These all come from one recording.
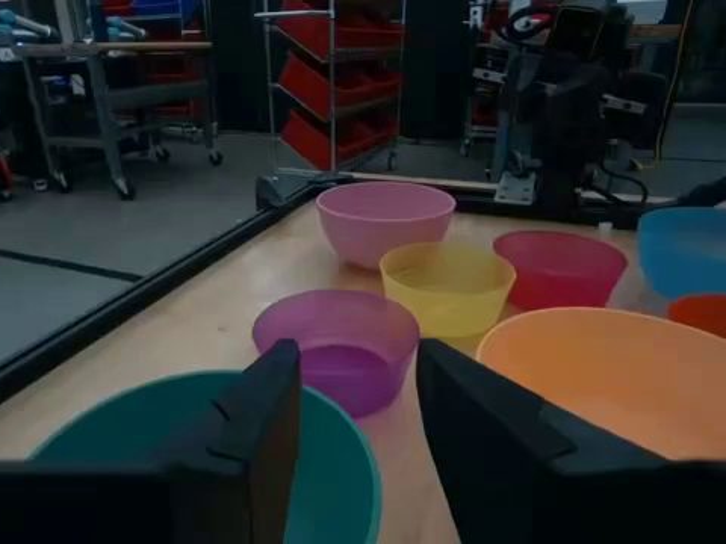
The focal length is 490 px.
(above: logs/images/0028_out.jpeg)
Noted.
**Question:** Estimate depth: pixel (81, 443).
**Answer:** 0.22 meters

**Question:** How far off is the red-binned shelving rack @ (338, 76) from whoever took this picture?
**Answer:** 3.34 meters

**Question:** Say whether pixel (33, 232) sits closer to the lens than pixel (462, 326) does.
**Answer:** no

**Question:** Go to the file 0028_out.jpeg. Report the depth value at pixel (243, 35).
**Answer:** 4.39 meters

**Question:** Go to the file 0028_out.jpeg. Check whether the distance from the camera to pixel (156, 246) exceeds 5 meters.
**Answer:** no

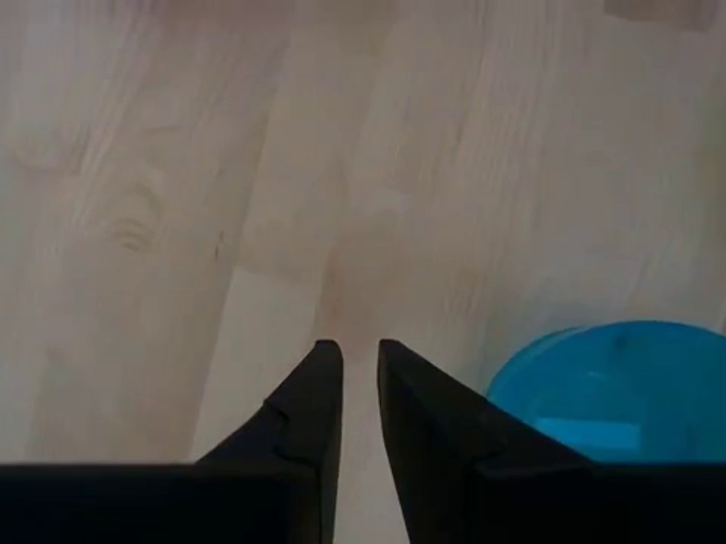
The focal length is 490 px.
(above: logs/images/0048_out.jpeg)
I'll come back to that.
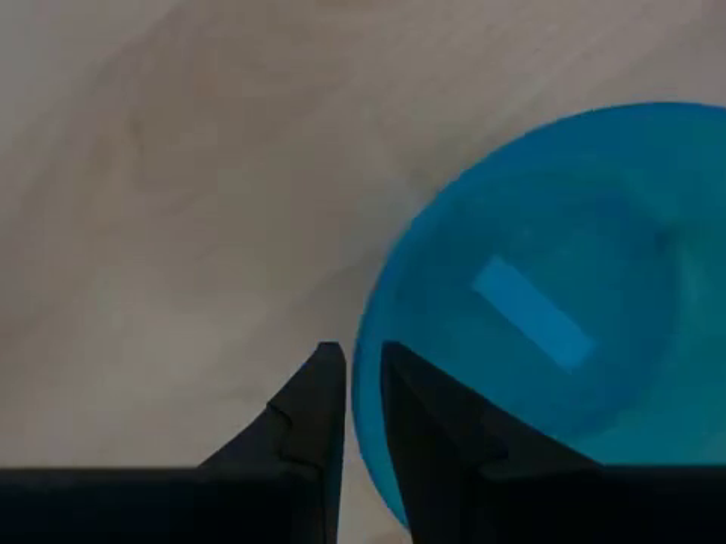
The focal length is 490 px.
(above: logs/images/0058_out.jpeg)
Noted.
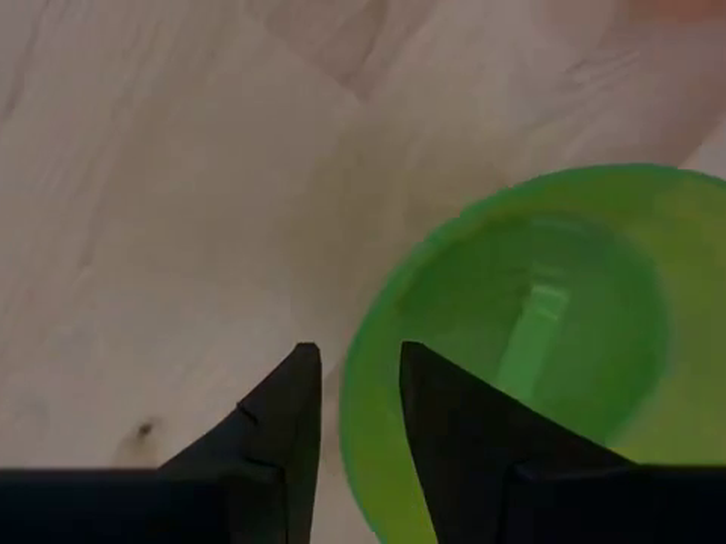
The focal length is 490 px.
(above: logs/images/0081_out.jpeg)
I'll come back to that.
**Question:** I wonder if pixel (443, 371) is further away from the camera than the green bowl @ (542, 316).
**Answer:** no

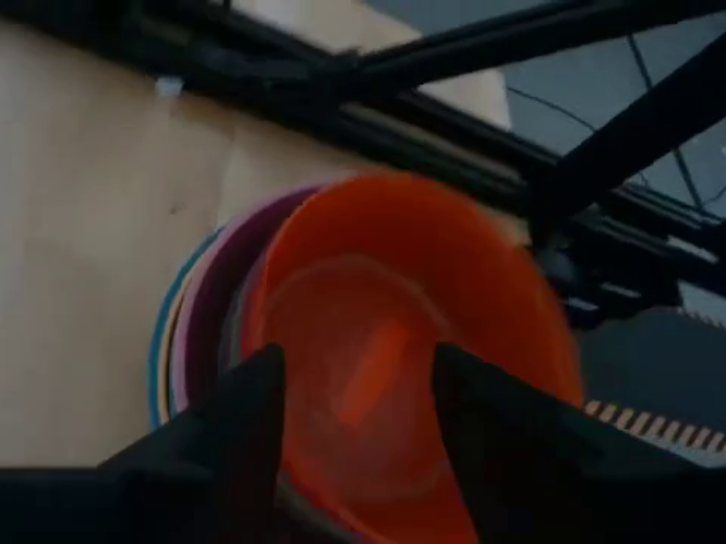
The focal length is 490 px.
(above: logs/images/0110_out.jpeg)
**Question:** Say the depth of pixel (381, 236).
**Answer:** 0.19 meters

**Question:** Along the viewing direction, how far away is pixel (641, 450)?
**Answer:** 0.06 meters

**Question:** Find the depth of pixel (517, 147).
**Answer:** 0.42 meters

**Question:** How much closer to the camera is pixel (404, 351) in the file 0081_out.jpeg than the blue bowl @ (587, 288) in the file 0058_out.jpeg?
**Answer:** 0.05 meters

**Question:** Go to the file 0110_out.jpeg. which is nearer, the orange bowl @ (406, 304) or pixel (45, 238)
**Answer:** the orange bowl @ (406, 304)

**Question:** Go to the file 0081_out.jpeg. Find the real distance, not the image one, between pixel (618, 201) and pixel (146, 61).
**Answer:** 0.14 meters

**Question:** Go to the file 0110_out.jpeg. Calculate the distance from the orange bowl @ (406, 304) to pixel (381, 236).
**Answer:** 0.03 meters

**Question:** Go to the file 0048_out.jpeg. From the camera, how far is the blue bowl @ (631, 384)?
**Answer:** 0.23 meters

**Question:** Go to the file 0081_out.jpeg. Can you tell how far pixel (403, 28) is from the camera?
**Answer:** 0.14 meters

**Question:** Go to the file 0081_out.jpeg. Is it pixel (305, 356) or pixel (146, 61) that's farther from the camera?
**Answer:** pixel (146, 61)

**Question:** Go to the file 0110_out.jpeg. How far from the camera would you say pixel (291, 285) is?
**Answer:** 0.17 meters

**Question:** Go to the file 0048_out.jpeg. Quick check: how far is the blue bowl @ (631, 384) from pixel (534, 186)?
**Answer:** 0.10 meters

